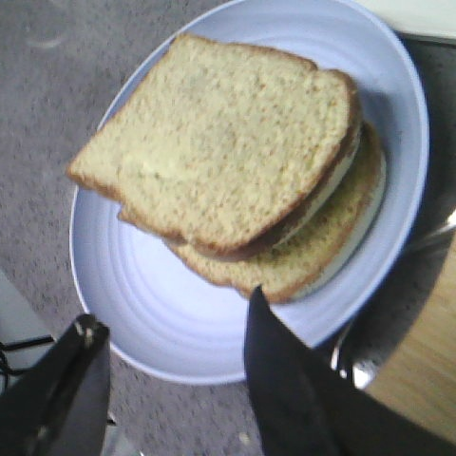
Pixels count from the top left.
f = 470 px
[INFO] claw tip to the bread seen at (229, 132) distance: 12.3 cm.
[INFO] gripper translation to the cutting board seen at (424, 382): 9.1 cm to the right, 4.5 cm down, 4.1 cm forward.
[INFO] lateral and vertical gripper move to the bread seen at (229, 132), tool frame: 2.6 cm to the right, 3.2 cm up.
